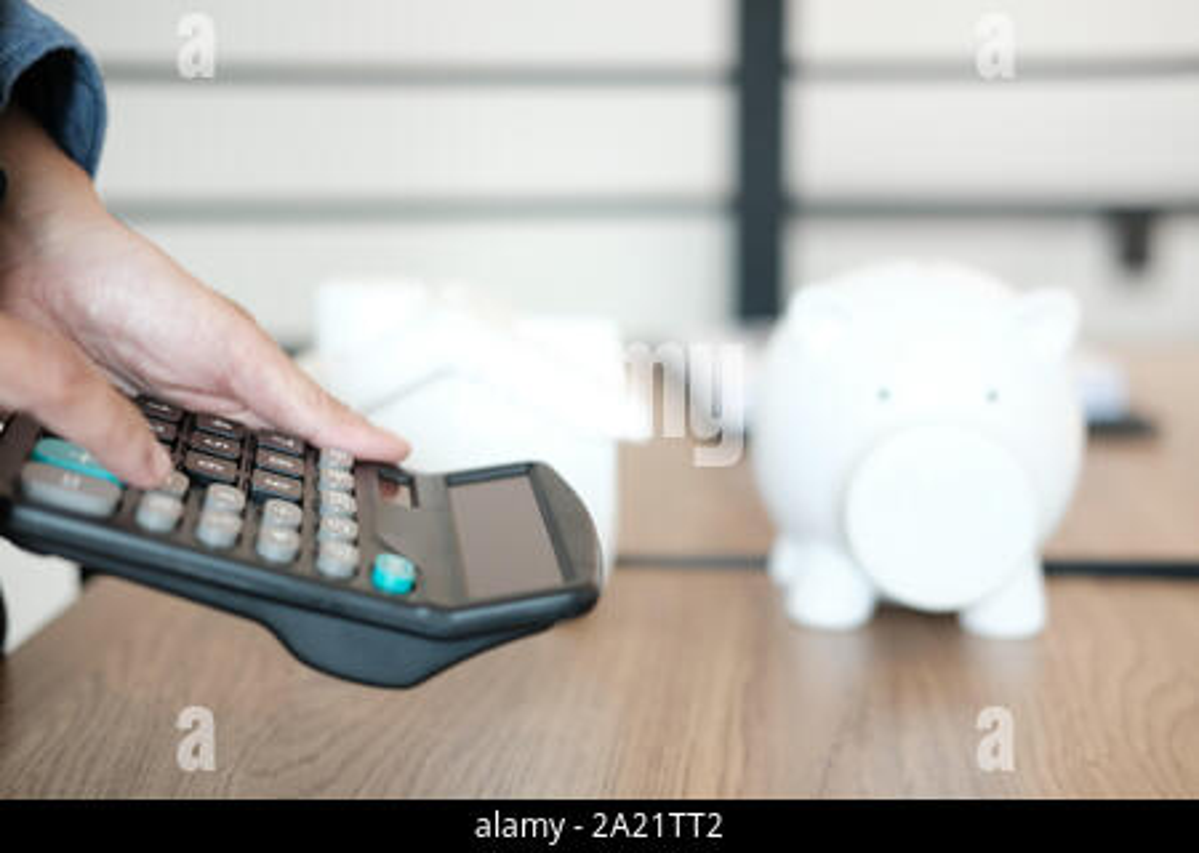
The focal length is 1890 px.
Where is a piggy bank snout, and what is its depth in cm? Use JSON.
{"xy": [939, 515], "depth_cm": 51.7}
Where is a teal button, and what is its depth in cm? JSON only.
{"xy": [70, 459], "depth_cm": 42.2}
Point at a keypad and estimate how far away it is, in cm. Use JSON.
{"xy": [230, 497], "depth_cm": 43.4}
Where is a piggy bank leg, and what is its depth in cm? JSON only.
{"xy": [821, 585], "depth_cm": 55.4}
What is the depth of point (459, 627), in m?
0.41
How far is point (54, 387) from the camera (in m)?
0.42
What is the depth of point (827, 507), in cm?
54.5
